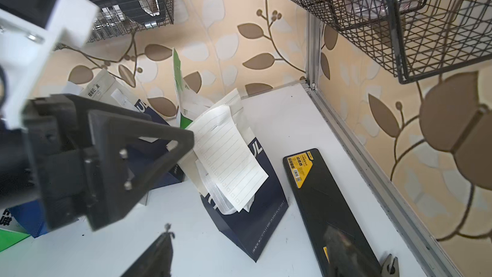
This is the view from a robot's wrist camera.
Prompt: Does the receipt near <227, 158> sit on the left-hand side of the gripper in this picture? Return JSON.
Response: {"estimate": true}

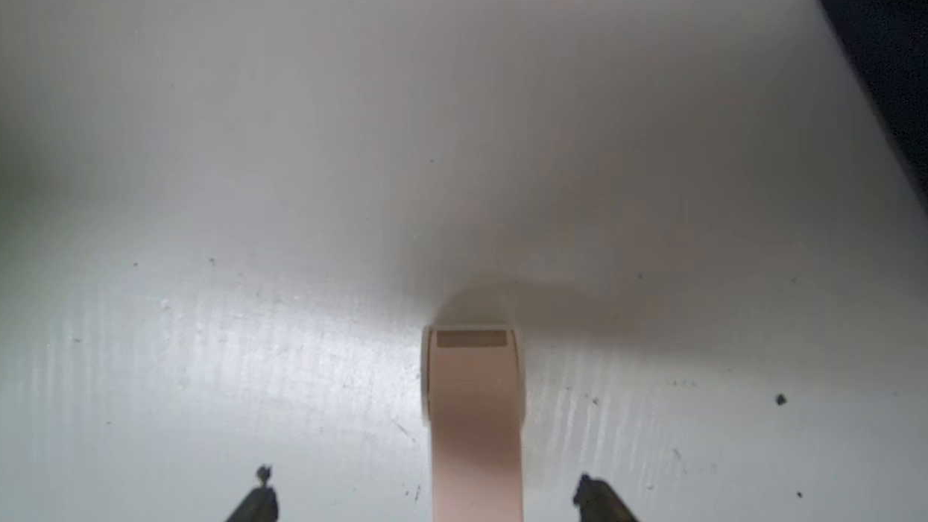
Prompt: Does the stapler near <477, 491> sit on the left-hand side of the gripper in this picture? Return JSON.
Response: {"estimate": false}

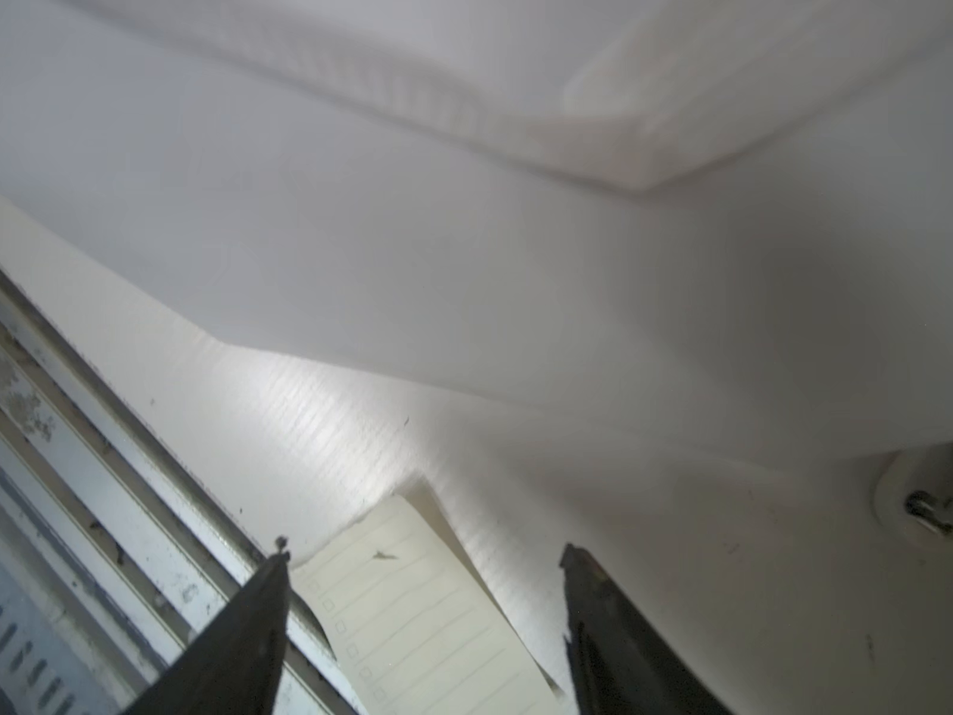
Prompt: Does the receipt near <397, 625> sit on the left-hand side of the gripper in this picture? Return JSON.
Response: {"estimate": true}

